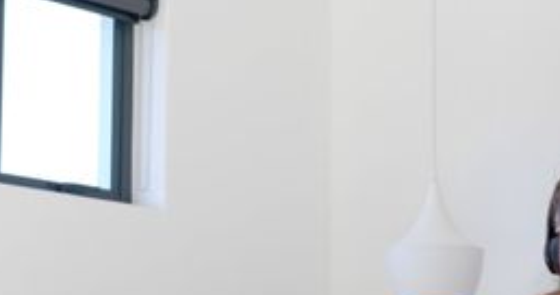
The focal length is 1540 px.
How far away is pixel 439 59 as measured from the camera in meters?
4.11

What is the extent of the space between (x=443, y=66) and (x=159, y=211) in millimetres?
872

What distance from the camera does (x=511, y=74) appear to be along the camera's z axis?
3.95 meters

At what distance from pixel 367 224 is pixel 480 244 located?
0.38 metres

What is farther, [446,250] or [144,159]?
[144,159]

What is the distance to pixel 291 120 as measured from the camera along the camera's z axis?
4.21 metres

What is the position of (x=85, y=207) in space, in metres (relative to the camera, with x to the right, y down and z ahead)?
(-0.46, 0.14, 3.63)

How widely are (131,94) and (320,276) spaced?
76 cm

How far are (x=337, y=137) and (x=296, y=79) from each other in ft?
0.69

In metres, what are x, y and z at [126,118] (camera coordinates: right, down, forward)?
(-0.39, -0.07, 3.91)

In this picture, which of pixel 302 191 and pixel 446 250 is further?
pixel 302 191

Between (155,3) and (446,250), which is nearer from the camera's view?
(446,250)

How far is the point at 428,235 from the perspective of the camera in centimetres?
334

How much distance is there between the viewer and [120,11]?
12.7 feet

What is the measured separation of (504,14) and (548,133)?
355mm

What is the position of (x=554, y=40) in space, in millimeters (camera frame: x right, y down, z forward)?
(686, -268, 3884)

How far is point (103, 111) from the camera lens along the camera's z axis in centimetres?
394

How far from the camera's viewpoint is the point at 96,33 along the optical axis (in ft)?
13.0

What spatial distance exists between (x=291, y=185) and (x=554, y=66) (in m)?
0.79

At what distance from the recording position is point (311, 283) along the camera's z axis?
4209mm

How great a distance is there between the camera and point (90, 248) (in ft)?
11.9
